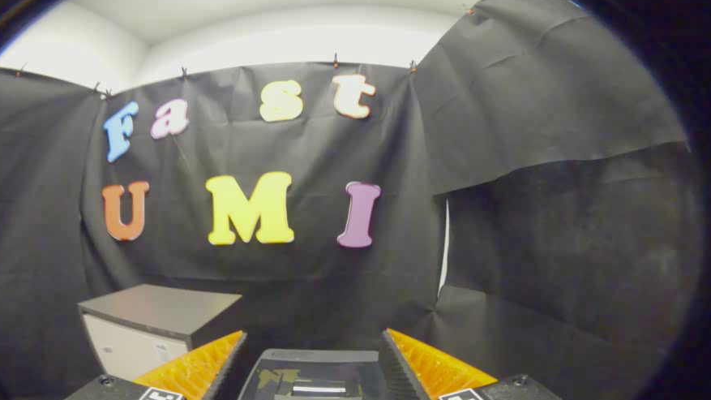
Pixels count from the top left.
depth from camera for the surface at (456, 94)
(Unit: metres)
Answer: Approximately 0.699 metres
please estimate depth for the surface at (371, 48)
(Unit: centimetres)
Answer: Approximately 77.9 centimetres
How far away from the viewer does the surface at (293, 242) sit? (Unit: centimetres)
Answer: Approximately 74.6 centimetres
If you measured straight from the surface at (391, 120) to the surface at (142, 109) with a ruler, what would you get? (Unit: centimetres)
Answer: Approximately 95.1 centimetres
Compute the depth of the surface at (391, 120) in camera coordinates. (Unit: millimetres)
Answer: Approximately 796 millimetres
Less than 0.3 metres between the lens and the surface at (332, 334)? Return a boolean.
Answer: False
